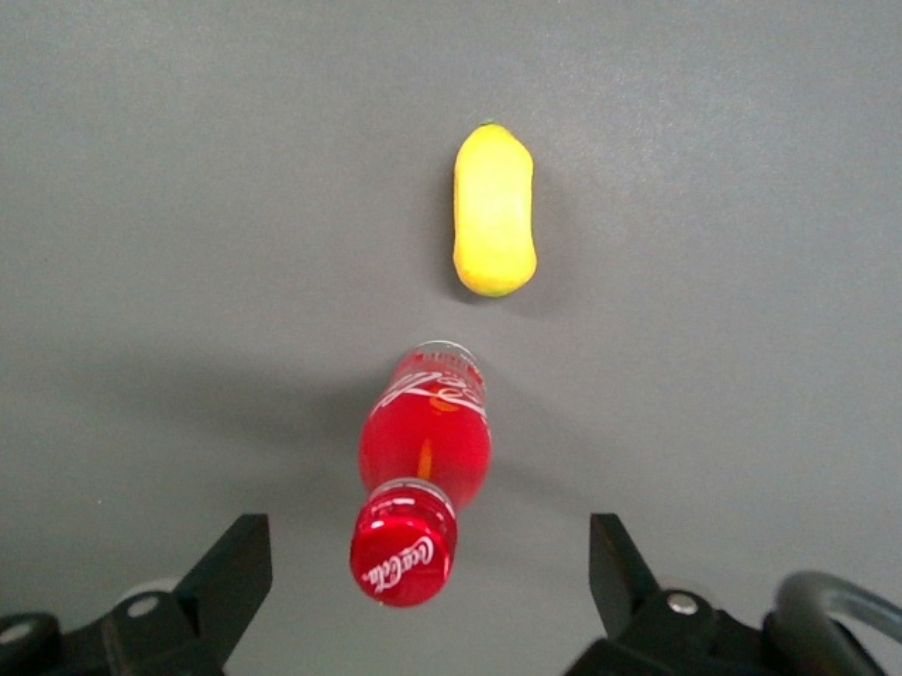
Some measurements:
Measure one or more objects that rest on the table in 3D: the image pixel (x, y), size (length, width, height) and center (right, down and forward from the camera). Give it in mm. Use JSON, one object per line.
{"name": "red coca-cola bottle", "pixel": [426, 442], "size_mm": [45, 38, 186], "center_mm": [-9, 33, 225]}

